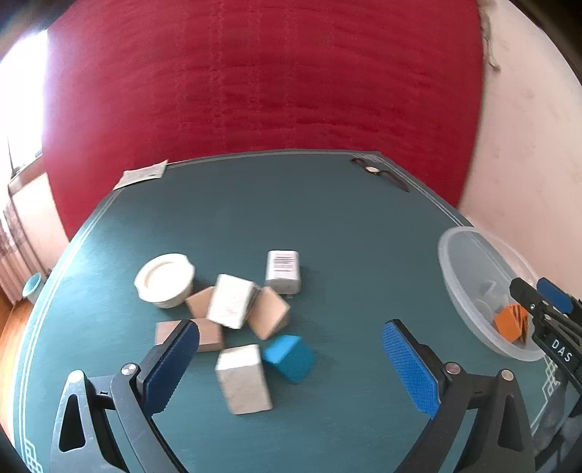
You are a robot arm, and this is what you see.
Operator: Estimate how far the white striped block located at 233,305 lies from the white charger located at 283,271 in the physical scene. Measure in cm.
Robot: 5.8
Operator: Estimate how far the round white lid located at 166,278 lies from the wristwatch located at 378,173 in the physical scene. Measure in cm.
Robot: 46.8
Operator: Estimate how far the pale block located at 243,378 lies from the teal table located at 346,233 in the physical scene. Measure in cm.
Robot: 22.6
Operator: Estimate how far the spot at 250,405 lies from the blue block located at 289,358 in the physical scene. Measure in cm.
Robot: 4.7
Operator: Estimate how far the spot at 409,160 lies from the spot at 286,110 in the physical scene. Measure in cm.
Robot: 44.5
